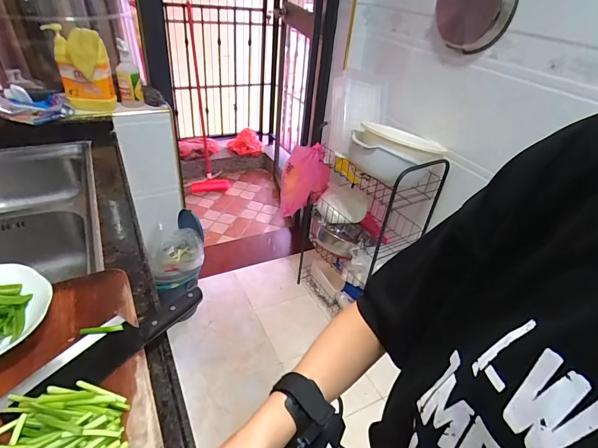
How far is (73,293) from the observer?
2.028 ft

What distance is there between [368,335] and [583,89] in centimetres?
91.2

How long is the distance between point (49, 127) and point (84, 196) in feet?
1.378

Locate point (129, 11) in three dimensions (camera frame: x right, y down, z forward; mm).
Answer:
(-792, -990, 1668)

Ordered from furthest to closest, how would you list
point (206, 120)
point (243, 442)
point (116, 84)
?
point (206, 120), point (116, 84), point (243, 442)

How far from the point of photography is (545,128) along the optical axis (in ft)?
3.137

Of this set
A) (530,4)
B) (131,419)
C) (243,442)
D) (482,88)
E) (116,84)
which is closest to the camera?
(243,442)

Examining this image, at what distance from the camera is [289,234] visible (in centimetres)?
226.1

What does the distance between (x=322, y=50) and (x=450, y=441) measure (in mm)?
1850

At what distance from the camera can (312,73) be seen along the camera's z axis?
6.354 feet

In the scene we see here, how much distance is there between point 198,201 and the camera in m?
2.442

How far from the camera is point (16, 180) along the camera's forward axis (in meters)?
1.109

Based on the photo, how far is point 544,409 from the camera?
194mm

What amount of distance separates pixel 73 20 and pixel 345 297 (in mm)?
1625

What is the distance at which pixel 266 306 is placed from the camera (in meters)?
1.683

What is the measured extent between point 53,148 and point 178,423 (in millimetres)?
1014

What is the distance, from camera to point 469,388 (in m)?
0.239

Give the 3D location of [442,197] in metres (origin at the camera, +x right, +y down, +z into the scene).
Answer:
(0.506, -0.094, 1.266)

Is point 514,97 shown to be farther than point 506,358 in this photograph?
Yes

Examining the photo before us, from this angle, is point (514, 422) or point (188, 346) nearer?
point (514, 422)

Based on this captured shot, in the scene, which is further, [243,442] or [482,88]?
[482,88]

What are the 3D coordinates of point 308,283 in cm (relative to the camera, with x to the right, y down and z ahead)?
(4.8, 29.5, 178.2)

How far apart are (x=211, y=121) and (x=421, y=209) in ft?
6.443
